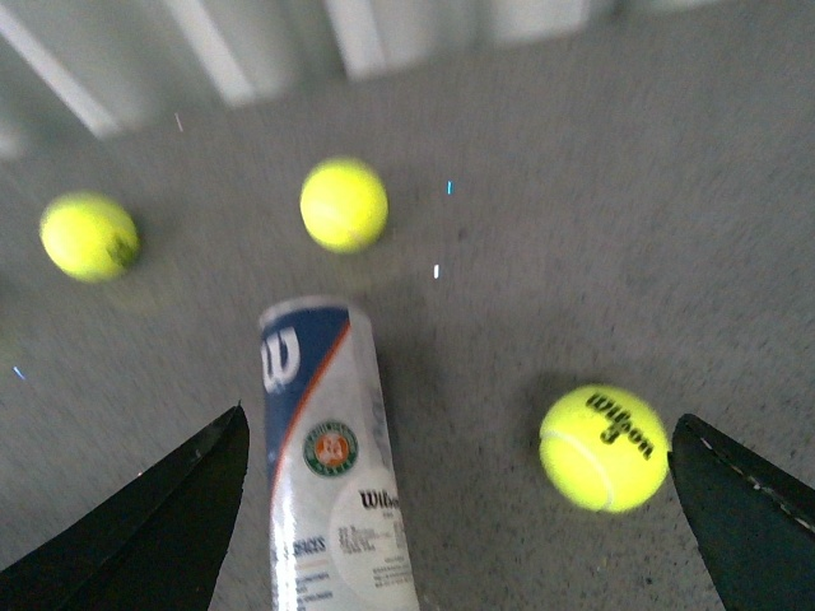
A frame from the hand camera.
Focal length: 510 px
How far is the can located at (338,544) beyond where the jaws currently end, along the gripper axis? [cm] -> 8.8
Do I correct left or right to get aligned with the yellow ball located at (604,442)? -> right
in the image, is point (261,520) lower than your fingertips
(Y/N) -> Y
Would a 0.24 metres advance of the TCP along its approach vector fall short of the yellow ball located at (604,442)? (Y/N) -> N
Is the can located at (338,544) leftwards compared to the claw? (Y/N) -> Y
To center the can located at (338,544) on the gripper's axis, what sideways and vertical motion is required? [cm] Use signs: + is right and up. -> [-4.4, -16.2]
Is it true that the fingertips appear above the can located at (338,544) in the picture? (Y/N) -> Y
